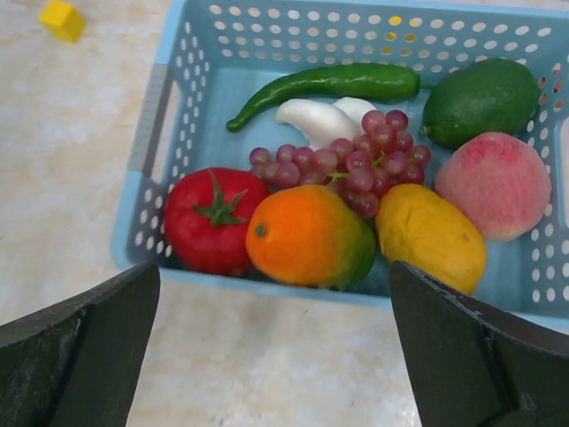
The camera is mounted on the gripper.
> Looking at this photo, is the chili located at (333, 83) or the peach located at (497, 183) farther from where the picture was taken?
The more distant is the chili.
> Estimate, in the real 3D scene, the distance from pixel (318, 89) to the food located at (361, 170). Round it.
Around 10 centimeters.
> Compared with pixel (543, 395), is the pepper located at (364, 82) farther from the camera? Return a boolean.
True
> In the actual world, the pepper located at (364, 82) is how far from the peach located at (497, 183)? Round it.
approx 13 centimeters
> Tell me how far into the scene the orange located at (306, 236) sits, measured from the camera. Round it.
That's 21 centimeters.
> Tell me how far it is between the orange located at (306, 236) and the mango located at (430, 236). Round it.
Straight line: 9 centimeters.
